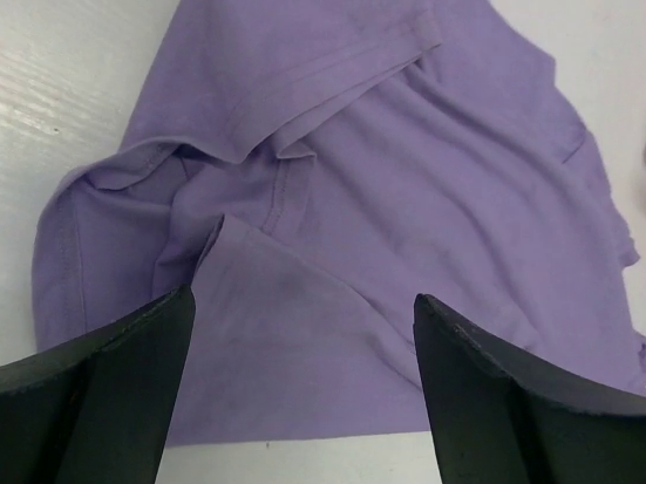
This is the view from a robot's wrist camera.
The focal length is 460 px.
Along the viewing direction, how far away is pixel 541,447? 6.4 centimetres
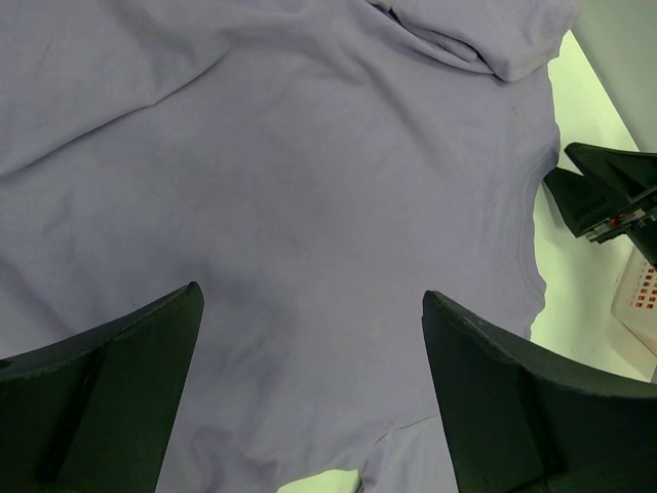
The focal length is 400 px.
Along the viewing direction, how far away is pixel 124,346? 9.4 centimetres
